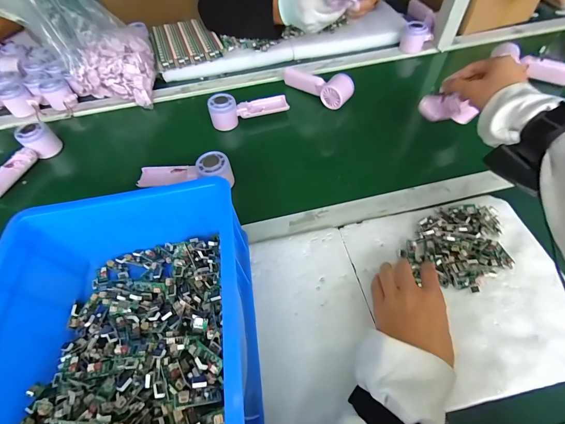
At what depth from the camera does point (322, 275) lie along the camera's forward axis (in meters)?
0.404

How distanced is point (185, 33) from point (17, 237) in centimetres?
67.4

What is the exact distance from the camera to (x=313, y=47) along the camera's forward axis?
0.734 meters

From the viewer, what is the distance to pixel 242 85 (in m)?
0.711

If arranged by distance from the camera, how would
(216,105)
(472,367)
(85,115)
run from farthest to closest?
(85,115) → (216,105) → (472,367)

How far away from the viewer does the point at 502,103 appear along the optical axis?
0.350 m

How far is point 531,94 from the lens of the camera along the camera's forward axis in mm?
338

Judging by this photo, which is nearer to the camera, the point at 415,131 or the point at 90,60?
the point at 90,60

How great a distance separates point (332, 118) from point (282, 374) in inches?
20.57

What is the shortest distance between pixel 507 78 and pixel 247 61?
55.2 centimetres

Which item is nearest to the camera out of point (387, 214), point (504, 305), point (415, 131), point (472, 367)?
point (472, 367)

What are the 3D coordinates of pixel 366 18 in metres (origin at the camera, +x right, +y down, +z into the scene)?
(0.228, -0.524, 0.779)

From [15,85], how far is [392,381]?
35.28 inches

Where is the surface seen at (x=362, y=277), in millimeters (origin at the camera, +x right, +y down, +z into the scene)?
(112, 92, 402)

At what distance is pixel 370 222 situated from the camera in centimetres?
44.7

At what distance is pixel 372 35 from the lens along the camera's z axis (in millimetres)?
743

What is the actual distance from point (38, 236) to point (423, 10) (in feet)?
3.203

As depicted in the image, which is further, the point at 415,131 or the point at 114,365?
the point at 415,131

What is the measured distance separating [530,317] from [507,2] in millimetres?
784

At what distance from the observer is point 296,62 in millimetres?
744

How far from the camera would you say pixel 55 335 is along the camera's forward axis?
349 millimetres

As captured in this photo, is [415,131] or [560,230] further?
[415,131]

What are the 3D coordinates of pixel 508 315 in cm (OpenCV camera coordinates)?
(28.5, 13.1, 36.3)
